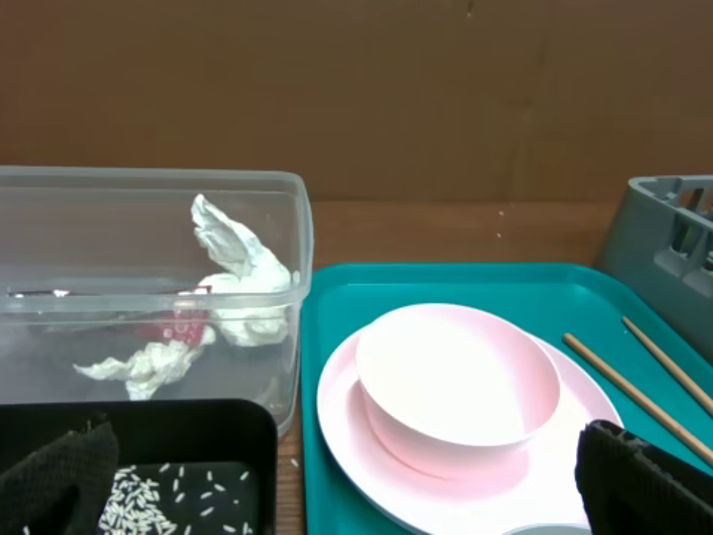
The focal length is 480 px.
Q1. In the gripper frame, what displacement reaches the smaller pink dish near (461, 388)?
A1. Right by 73 millimeters, down by 136 millimeters, forward by 177 millimeters

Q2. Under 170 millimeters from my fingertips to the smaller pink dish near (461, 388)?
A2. No

